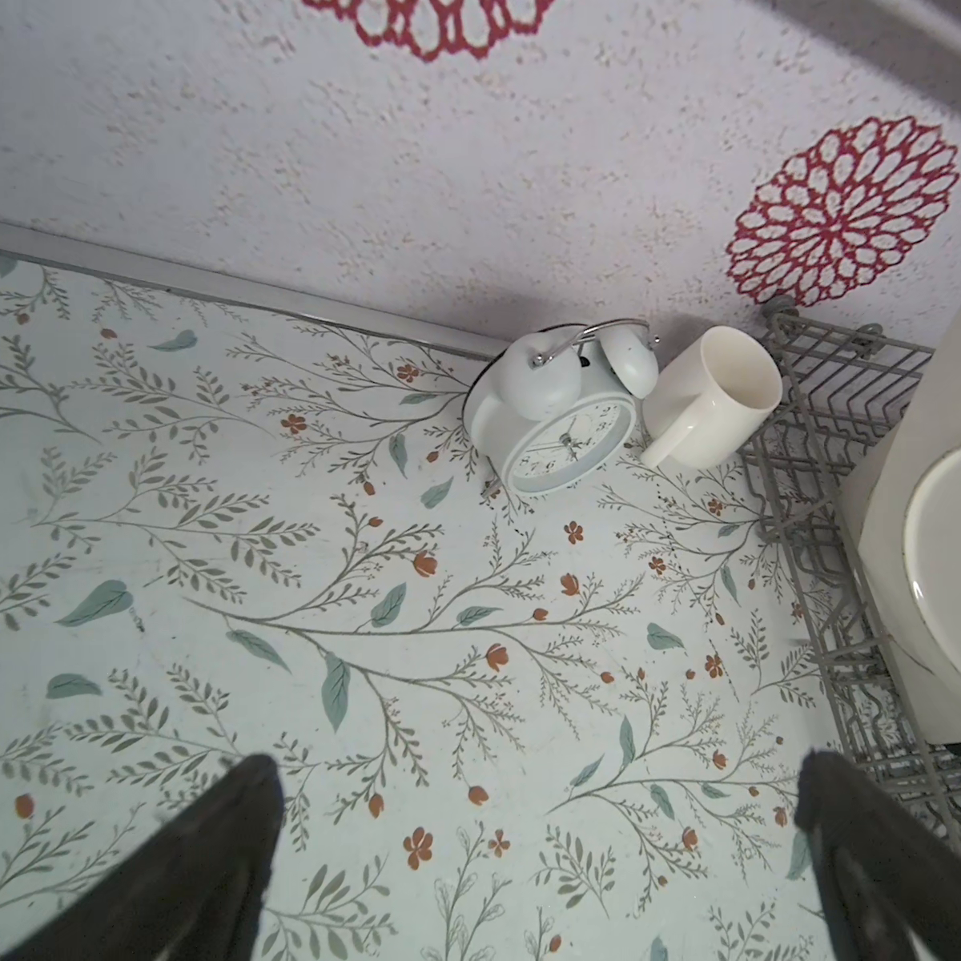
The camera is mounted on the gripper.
Look at the rack @ (852, 371). Is the alarm clock closer to the camera than that, or farther?
closer
Horizontally, relative to the alarm clock, is the rack @ (852, 371) left or right in the picture?
right
Quick check: is the alarm clock less than 200 millimetres wide? Yes or no?
yes
